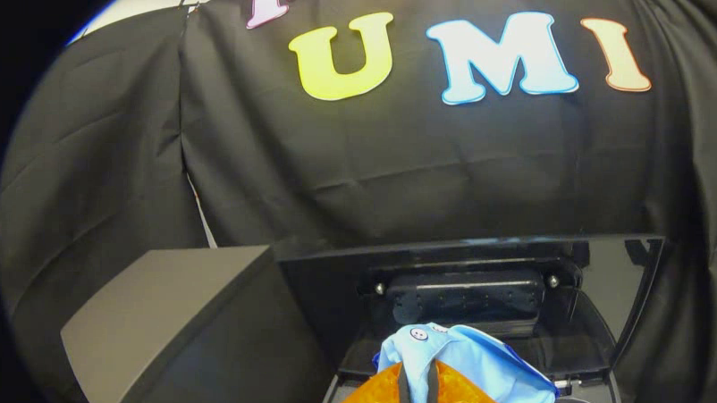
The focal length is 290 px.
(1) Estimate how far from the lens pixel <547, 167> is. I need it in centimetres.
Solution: 63.3 cm.
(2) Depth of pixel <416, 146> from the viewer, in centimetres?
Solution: 76.4 cm.
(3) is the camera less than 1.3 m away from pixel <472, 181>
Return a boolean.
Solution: True
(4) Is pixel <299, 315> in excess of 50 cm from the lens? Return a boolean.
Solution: False
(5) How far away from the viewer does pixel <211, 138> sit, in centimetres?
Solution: 90.1 cm.
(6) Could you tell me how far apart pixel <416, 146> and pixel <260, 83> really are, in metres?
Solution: 0.565 m.
